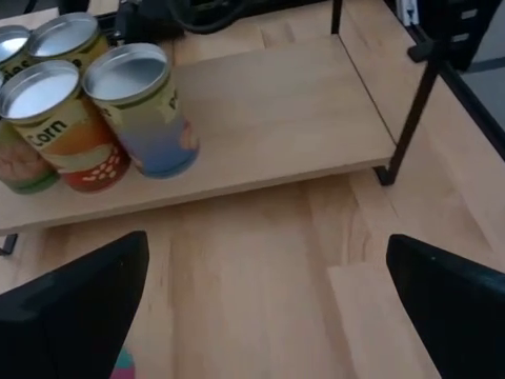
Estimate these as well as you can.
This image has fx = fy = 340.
Q1. would the blue-lidded can at (129, 85) be more than 10 centimeters across
A1. no

Q2. How long is the blue-lidded can at (129, 85) please, in cm? Leave out the unit.
A2. 11.5

Q3. Which is closer to where the photo was taken from, the blue-lidded can at (129, 85) or the shelf board?
A3. blue-lidded can

Q4. From this vantage point, how far off is the orange can at (45, 105), in cm? Leave out the unit.
A4. 25.0

